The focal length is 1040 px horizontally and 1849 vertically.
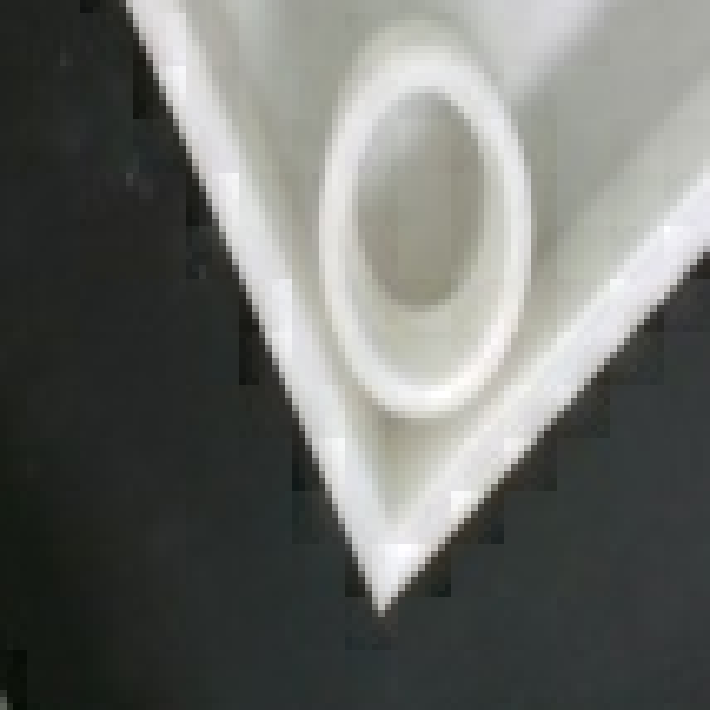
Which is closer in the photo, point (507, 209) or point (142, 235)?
point (507, 209)

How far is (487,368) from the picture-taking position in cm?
16.0

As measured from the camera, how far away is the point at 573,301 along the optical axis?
162 mm

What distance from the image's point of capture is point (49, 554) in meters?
0.195

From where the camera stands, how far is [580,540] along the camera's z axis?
0.194 meters

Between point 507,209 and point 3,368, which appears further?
point 3,368

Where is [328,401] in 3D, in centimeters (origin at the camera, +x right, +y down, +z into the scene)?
(-0.4, 0.4, 16.0)

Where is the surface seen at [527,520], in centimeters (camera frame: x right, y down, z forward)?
(3.2, 1.7, 19.4)

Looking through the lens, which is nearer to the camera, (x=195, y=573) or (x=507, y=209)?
(x=507, y=209)

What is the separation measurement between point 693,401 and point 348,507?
0.227 ft

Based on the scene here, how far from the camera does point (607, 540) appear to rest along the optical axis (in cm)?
19.4

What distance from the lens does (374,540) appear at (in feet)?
0.537

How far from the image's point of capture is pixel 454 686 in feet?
0.653

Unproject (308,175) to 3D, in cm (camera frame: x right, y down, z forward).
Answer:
(-0.8, -1.7, 18.1)

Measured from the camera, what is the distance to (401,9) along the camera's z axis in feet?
0.581

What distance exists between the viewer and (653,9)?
176 mm

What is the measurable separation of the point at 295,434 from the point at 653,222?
68mm

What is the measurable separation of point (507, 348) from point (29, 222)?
0.084m

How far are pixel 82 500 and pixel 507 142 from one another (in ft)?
0.289

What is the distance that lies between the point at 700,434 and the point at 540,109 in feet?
0.152

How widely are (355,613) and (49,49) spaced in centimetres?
7.8
